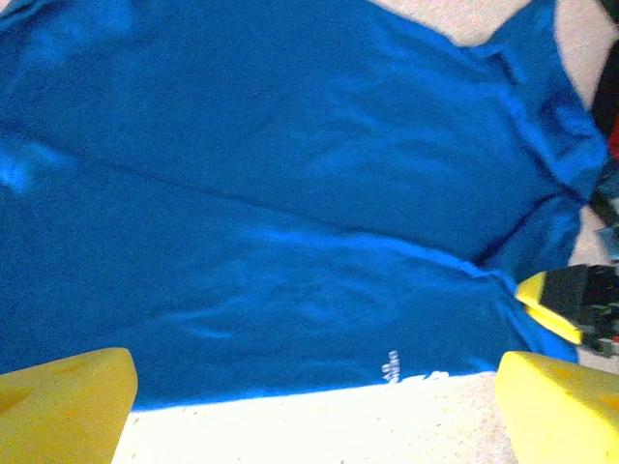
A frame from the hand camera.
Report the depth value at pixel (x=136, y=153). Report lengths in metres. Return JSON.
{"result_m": 0.228}
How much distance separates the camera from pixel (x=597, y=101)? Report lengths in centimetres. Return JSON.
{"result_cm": 53.2}
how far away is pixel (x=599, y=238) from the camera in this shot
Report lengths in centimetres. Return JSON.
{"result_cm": 56.2}
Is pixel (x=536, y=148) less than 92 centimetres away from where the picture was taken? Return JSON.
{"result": true}
